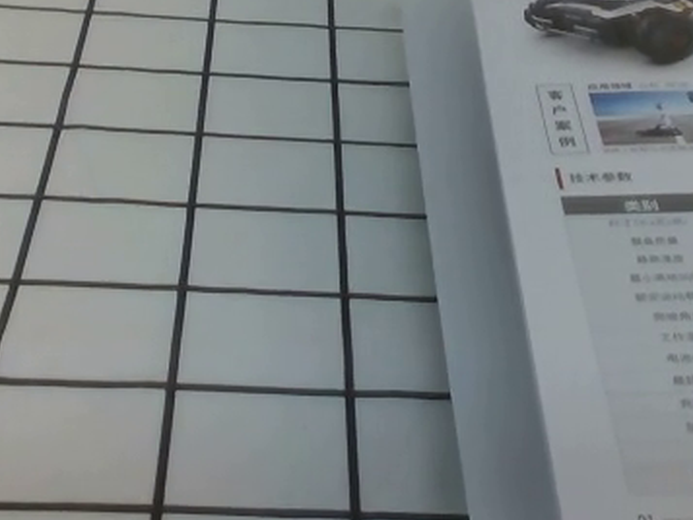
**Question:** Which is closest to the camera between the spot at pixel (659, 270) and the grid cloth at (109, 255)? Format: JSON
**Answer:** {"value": "spot at pixel (659, 270)"}

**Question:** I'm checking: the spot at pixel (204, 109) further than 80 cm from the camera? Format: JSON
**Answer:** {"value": false}

